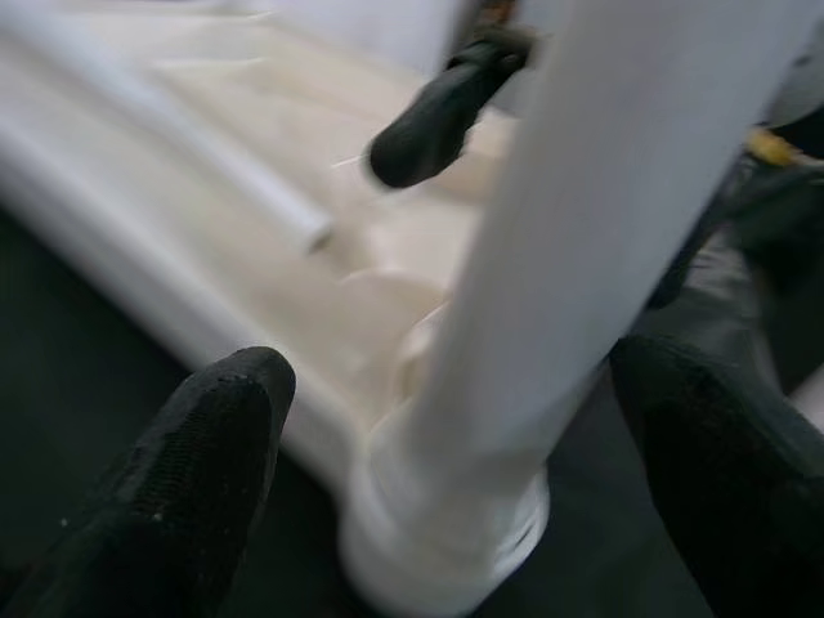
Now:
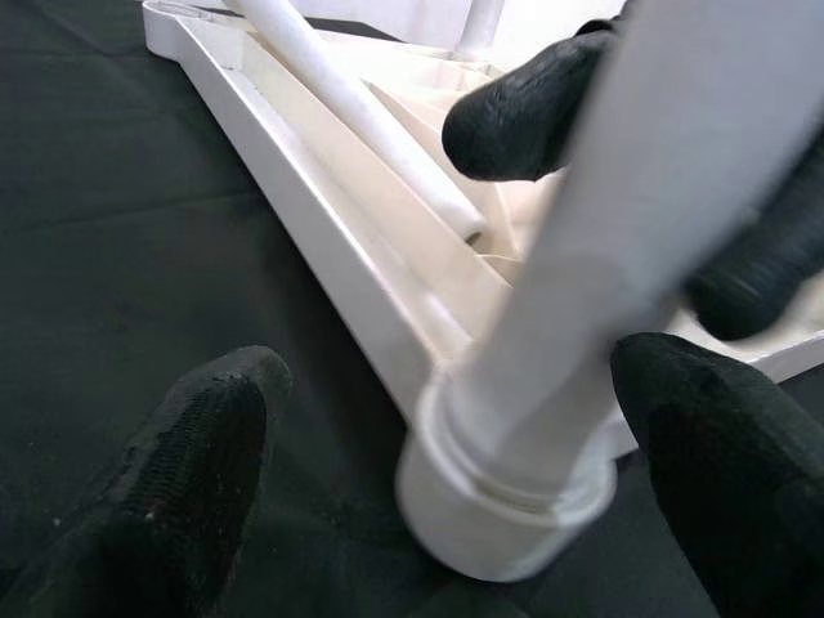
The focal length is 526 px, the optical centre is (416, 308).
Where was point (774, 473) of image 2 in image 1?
on the gripper
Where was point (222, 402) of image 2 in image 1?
on the gripper
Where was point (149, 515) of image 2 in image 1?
on the gripper
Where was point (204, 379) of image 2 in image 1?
on the gripper
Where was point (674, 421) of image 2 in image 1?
on the gripper
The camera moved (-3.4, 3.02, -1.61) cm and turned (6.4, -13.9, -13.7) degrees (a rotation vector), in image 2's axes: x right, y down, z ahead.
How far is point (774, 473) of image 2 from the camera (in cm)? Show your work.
In image 1: it moves with the camera, so can't triangulate
Estimated depth ~ 6.1 cm
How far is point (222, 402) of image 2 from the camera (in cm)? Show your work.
In image 1: it moves with the camera, so can't triangulate
Estimated depth ~ 7.3 cm
